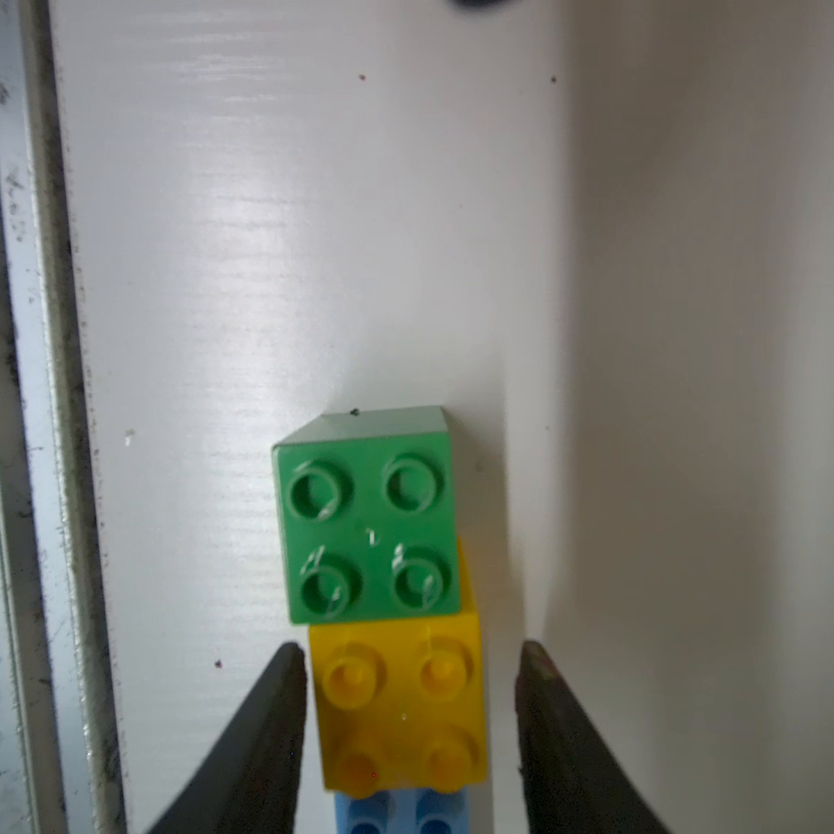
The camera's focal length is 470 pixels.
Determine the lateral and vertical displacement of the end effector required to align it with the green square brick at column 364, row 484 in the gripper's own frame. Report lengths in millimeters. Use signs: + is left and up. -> (8, 41)
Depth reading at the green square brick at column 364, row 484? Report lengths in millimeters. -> 81
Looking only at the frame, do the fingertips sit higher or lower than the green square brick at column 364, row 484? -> lower
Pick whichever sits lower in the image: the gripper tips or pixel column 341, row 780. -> pixel column 341, row 780
